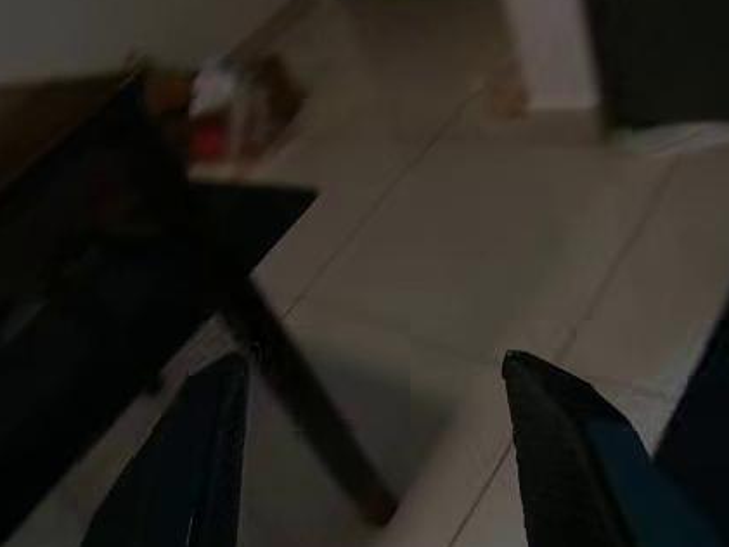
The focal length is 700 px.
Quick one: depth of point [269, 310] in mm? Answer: 788
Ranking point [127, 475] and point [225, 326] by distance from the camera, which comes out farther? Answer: point [225, 326]
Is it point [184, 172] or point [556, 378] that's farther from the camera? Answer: point [184, 172]
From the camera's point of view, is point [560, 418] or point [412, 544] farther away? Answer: point [412, 544]
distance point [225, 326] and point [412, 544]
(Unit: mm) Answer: 418
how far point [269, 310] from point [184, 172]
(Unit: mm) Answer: 197
